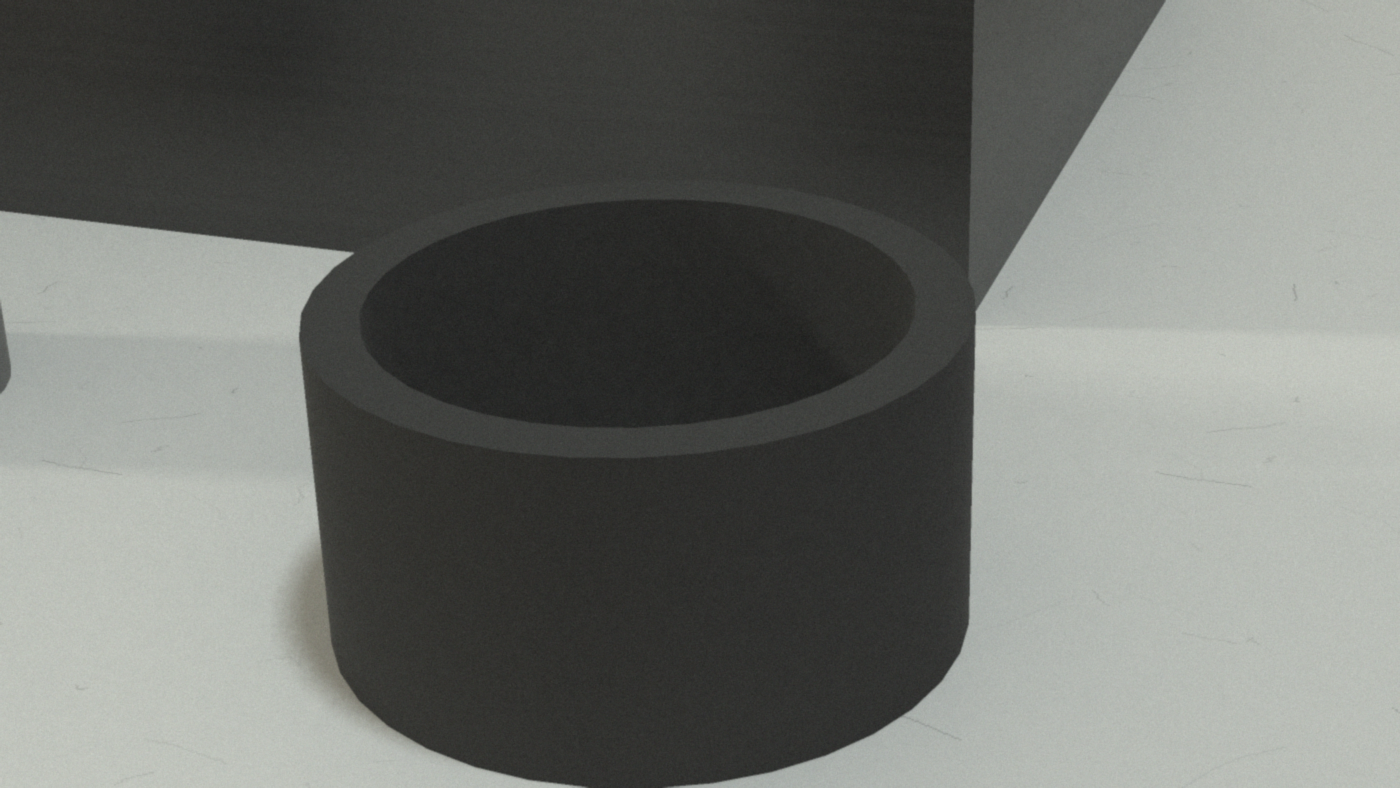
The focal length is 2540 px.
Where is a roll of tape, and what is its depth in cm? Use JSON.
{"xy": [643, 536], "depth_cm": 31.1}
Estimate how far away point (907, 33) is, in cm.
43.3
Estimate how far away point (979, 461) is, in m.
0.406
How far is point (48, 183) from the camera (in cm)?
50.8
